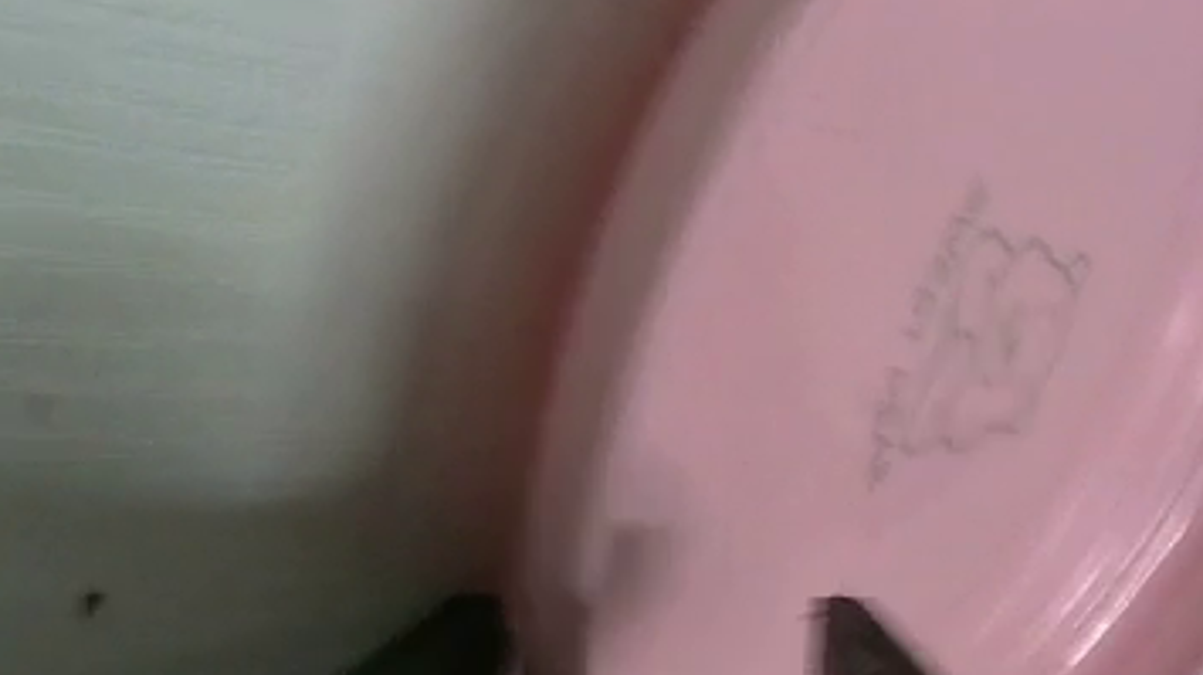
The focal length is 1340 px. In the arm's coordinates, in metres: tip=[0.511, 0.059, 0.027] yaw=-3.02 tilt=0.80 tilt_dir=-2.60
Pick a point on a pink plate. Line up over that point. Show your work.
Pink plate: at (1042, 171)
Where the gripper would land: (632, 612)
Error right in the image ≈ 0.068 m
Error up in the image ≈ 0.035 m
Image right, in the arm's axes = (cos(yaw), sin(yaw)) = (cos(-3.02), sin(-3.02)) = (-0.993, -0.121)
Image up, in the arm's axes = (-sin(yaw), cos(yaw)) = (0.121, -0.993)
Move = error right × image right + error up × image up = 0.068 × (-0.993, -0.121) + 0.035 × (0.121, -0.993) = (-0.063, -0.043) m
Goal = tip + move = (0.511, 0.059) + (-0.063, -0.043) = (0.448, 0.016) m
Distance to move = √((-0.063)² + (-0.043)²) = 0.076 m
Lined up before moving (within 0.02 m)? 0.076 ≥ 0.02, so no
